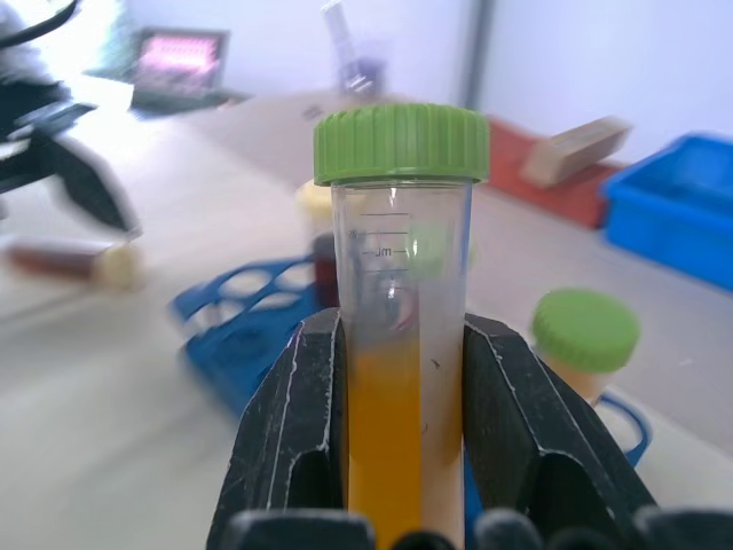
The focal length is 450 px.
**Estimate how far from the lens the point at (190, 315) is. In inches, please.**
~10.2 in.

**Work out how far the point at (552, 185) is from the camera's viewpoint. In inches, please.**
~18.0 in.

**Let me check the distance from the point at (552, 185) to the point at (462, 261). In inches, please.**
~16.6 in.

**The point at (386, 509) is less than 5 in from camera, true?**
Yep.

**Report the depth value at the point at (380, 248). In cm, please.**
~8.0 cm.

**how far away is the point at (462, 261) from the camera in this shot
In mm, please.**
~84 mm.

